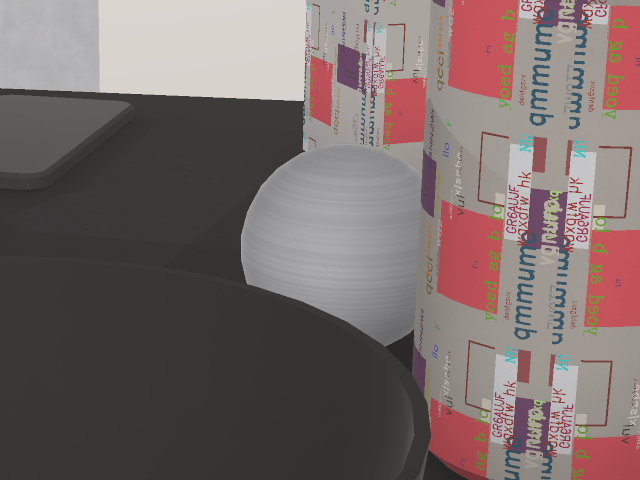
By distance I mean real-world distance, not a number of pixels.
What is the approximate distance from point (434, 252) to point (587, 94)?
62 millimetres

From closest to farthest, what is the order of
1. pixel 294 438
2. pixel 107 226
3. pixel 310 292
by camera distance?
pixel 294 438 < pixel 310 292 < pixel 107 226

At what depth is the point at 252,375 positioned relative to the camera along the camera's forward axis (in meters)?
0.34

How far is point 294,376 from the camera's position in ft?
1.10

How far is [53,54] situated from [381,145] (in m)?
3.50

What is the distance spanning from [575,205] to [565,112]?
2.3 cm

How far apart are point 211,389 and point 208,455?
15 mm

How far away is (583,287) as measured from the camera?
367 mm

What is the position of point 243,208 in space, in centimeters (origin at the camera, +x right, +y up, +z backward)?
(-3.2, 1.3, -64.4)

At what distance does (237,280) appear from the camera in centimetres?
55.3

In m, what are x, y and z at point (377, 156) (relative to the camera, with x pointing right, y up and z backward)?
(0.018, 0.026, -0.467)

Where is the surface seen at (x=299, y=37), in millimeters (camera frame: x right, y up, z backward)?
(-27, 263, -1973)

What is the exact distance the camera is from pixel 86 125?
0.75 metres

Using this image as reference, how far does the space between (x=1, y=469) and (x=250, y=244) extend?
0.14 metres

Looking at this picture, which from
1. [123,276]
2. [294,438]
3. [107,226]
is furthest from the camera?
[107,226]

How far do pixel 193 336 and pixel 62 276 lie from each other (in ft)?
0.12

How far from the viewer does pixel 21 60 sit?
13.414ft

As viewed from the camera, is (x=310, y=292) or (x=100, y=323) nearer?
(x=100, y=323)

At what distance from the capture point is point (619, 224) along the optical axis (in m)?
0.36

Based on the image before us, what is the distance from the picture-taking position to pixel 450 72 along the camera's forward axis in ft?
1.23

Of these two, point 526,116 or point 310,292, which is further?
point 310,292

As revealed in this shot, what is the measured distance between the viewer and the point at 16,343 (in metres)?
0.36
